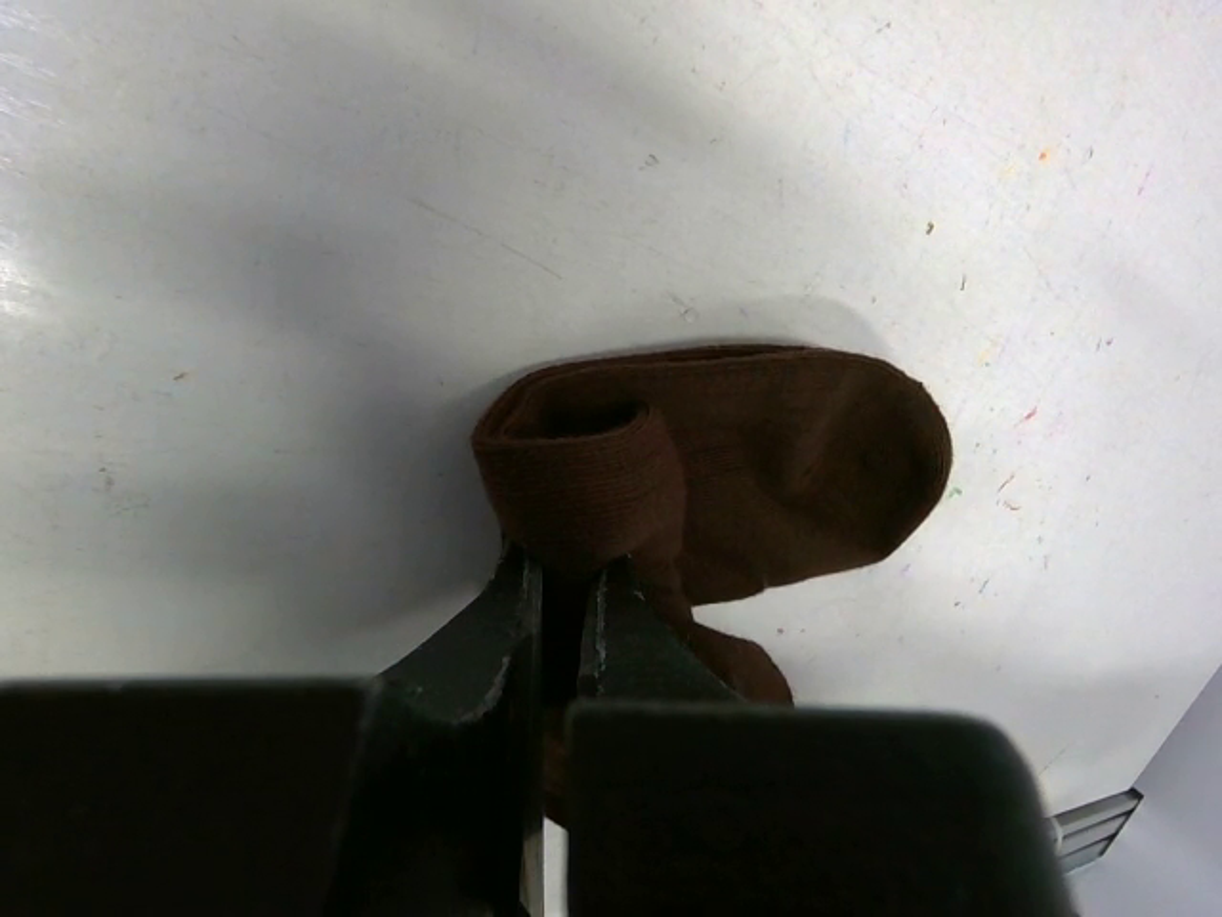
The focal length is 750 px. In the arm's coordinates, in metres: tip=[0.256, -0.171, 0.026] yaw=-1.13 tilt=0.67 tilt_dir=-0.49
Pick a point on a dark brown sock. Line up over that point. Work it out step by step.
Dark brown sock: at (802, 459)
Going straight down, the gripper lands at: (532, 505)
Offset right in the picture ≈ 0.060 m
Offset up in the picture ≈ 0.005 m
Picture right, in the arm's axes = (cos(yaw), sin(yaw)) = (cos(-1.13), sin(-1.13)) = (0.427, -0.904)
Picture up, in the arm's axes = (-sin(yaw), cos(yaw)) = (0.904, 0.427)
Move = offset right × picture right + offset up × picture up = 0.060 × (0.427, -0.904) + 0.005 × (0.904, 0.427) = (0.030, -0.052) m
Goal = tip + move = (0.256, -0.171) + (0.030, -0.052) = (0.286, -0.223) m
Length of the move = √(0.030² + (-0.052)²) = 0.060 m
Lined up to begin with (within 0.02 m)? 0.060 ≥ 0.02, so no
